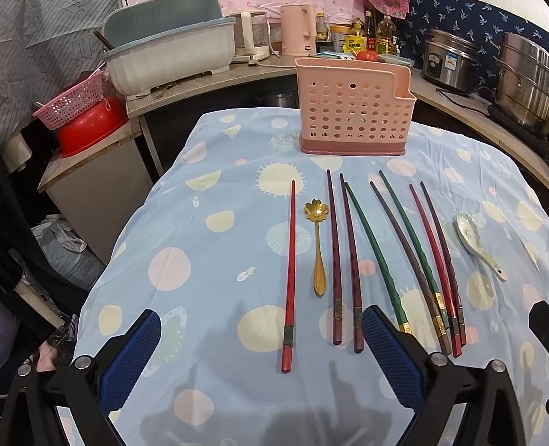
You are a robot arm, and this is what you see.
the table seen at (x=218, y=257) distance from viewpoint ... 24.8 cm
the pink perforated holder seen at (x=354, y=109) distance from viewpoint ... 32.5 cm
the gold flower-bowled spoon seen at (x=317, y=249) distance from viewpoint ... 25.2 cm
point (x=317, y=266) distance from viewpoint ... 23.8 cm
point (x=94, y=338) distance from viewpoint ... 17.8 cm
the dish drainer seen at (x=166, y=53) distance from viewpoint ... 51.7 cm
